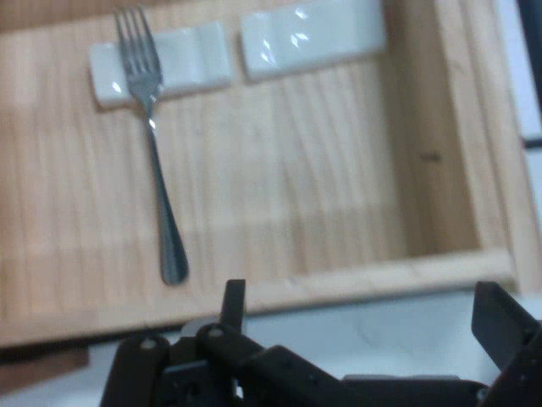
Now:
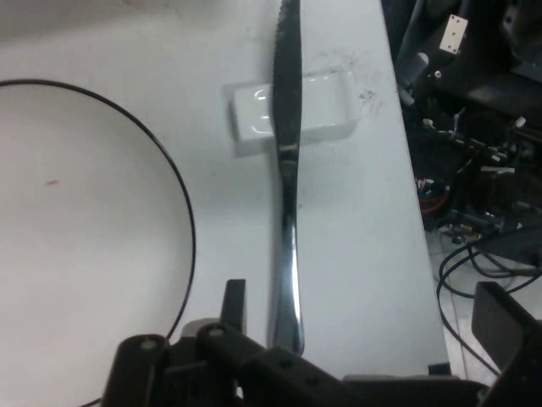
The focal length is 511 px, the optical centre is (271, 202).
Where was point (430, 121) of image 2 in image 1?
out of view
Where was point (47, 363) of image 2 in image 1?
out of view
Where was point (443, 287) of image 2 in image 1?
out of view
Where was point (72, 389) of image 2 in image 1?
out of view
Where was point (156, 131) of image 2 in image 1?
out of view
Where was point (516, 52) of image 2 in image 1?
out of view
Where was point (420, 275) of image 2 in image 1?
out of view
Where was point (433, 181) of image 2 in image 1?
out of view
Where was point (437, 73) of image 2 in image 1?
out of view
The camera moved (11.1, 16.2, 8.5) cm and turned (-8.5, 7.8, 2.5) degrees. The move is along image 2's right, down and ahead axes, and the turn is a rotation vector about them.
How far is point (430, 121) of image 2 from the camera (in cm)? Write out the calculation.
Same point in image 1: out of view, so can't triangulate
Estimated depth ≈ 62.4 cm
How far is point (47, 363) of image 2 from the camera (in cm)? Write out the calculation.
Same point in image 1: out of view, so can't triangulate
Estimated depth ≈ 29.1 cm
